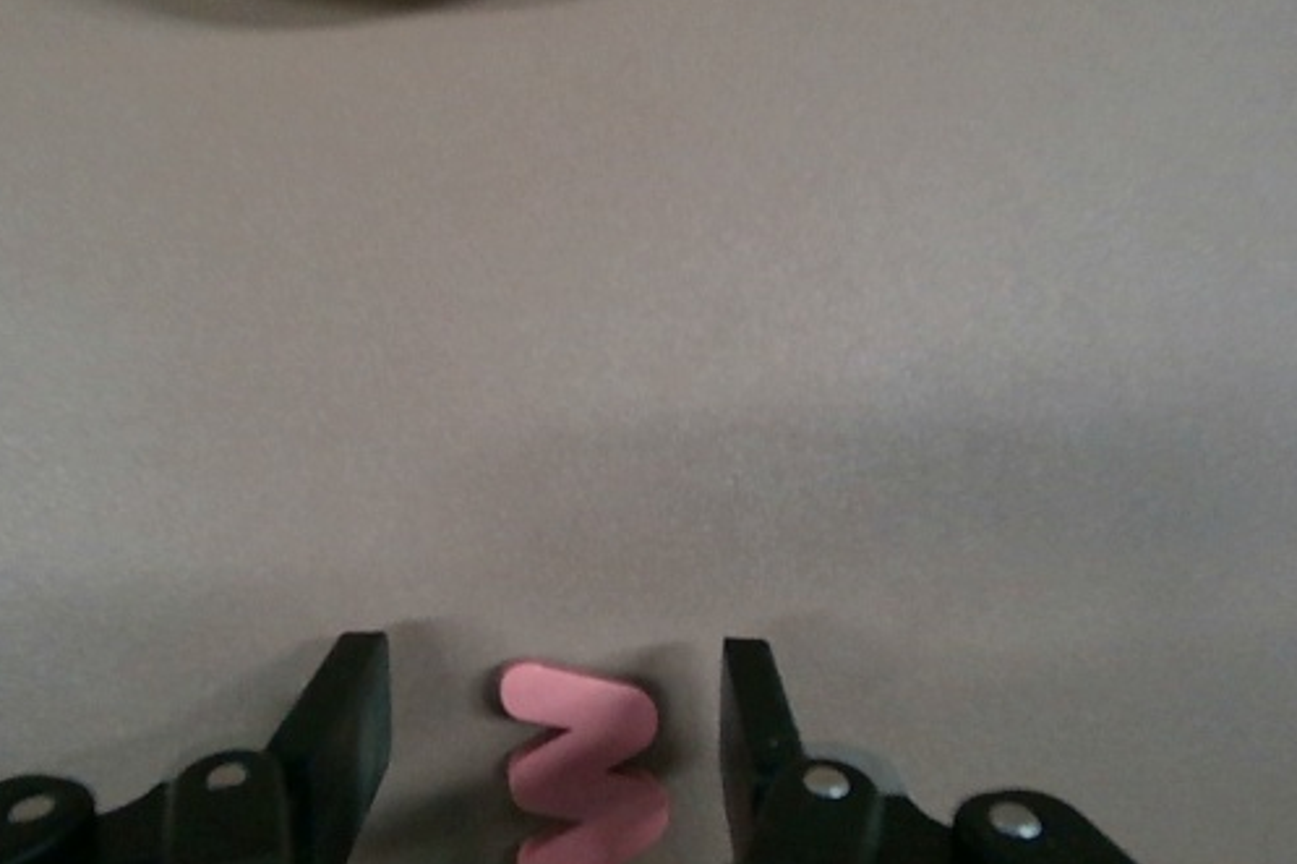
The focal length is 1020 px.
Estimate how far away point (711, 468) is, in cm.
17.7
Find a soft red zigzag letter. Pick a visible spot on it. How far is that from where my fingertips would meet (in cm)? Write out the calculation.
Where the fingertips would meet: at (552, 717), depth ≈ 16.4 cm
Soft red zigzag letter: at (570, 779), depth ≈ 15.8 cm
Forward = object depth - fingertip depth = 15.8 - 16.4 = -0.6 cm
Right of the fingertips ≈ 0.3 cm
Down from the fingertips ≈ 0.7 cm
Total distance = sqrt(forward^2 + right^2 + down^2) = sqrt((-0.6)^2 + 0.3^2 + 0.7^2) = 1.0 cm
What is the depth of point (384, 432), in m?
0.169
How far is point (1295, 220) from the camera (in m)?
0.204
